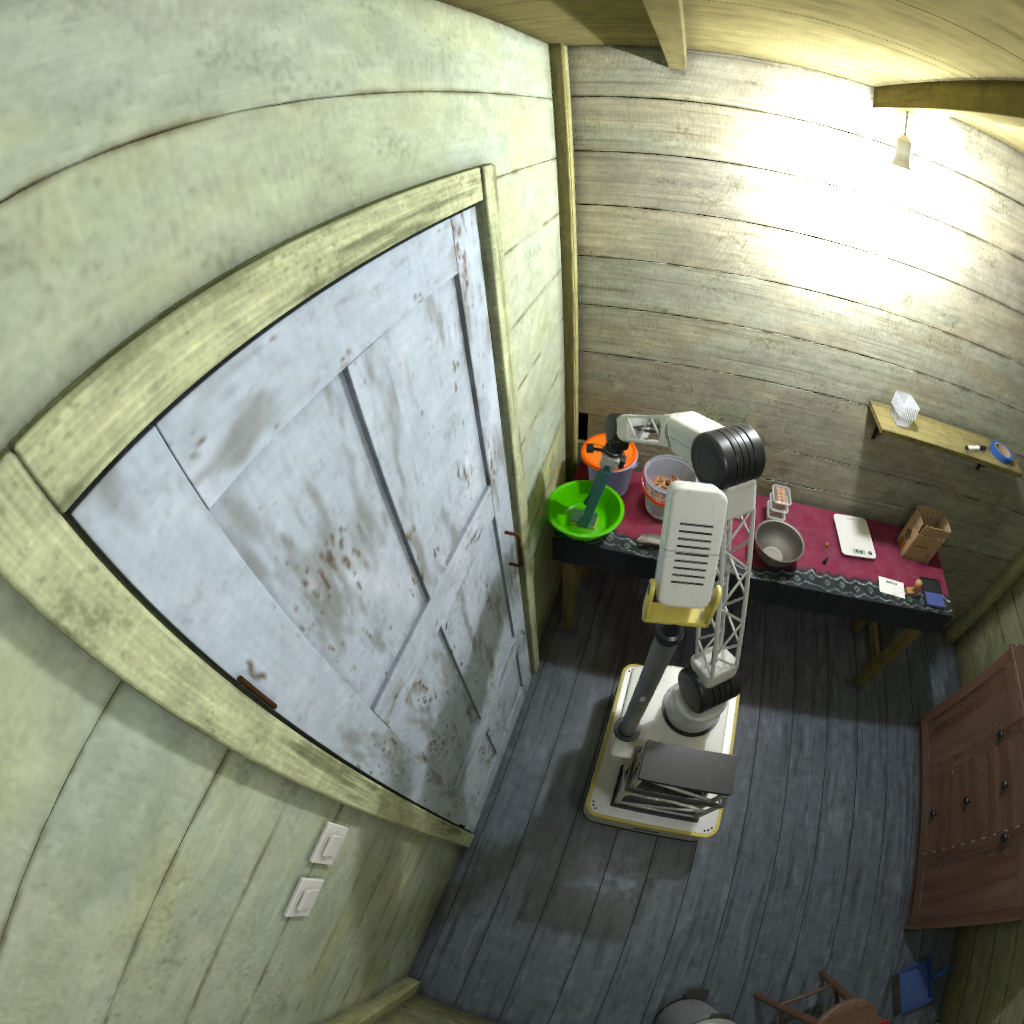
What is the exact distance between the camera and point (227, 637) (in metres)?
0.41

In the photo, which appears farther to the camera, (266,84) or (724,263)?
(724,263)

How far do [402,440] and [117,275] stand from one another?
0.47 m

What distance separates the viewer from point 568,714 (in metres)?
2.00

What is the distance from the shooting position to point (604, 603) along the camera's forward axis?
2.39 metres

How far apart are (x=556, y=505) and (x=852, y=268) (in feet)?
4.42

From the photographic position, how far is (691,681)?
1.20m

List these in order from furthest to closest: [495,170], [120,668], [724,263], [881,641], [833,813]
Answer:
[881,641], [833,813], [724,263], [495,170], [120,668]

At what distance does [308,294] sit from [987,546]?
8.952ft

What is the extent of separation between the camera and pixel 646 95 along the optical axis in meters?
0.94

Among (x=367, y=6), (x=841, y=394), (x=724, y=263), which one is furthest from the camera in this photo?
(x=841, y=394)

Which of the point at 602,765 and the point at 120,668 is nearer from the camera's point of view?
the point at 120,668

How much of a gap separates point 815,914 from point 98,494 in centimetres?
248.3

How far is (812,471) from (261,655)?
1.93 m

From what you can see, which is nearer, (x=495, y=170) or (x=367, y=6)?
(x=367, y=6)

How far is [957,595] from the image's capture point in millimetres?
1719

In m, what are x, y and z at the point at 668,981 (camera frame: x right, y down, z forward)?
(0.605, 1.816, 1.114)

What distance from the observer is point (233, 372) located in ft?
1.20

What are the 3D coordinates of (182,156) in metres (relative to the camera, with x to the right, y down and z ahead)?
(-0.276, -0.297, 0.248)

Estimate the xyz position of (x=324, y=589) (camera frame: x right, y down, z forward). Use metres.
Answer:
(-0.244, 0.101, 0.579)

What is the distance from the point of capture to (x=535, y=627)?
189.3cm

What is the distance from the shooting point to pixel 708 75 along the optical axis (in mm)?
827

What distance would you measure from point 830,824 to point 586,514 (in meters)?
1.80
